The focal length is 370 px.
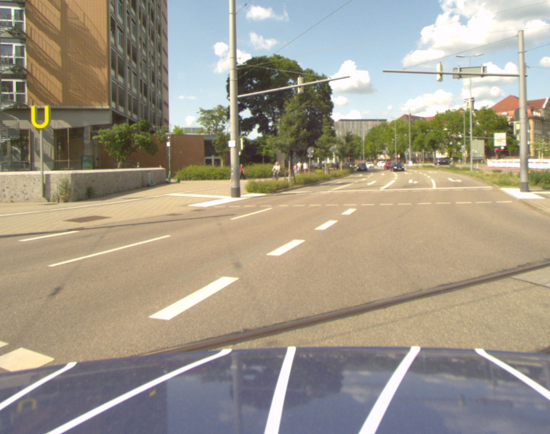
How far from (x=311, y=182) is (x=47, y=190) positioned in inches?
702

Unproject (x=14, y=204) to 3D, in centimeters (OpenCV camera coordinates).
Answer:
(-1179, -67, 1732)

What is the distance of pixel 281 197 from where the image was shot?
20.3 meters

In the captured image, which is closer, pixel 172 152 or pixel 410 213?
pixel 410 213

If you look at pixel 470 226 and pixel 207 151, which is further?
pixel 207 151

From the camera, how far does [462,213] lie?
38.3ft

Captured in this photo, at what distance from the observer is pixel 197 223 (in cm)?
1207

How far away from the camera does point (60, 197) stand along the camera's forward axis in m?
17.2

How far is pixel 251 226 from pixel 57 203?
1123 cm

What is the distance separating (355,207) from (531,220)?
6.04 m

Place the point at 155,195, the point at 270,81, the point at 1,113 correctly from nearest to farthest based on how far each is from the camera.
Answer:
the point at 155,195 < the point at 1,113 < the point at 270,81

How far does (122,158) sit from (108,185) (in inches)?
918

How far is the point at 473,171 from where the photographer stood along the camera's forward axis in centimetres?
3405

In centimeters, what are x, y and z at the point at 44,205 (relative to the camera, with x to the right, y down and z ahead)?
(-1030, -61, 1707)

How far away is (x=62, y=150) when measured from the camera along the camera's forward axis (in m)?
44.0

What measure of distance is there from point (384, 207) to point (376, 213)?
167 cm

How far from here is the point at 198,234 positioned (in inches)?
397

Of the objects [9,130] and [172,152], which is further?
[172,152]

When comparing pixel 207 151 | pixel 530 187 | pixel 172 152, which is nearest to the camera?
pixel 530 187

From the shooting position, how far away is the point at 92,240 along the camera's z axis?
391 inches

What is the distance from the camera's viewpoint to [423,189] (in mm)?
21180

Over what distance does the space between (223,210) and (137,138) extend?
2519 centimetres

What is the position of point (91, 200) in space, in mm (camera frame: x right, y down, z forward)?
(-9049, -904, 18670)
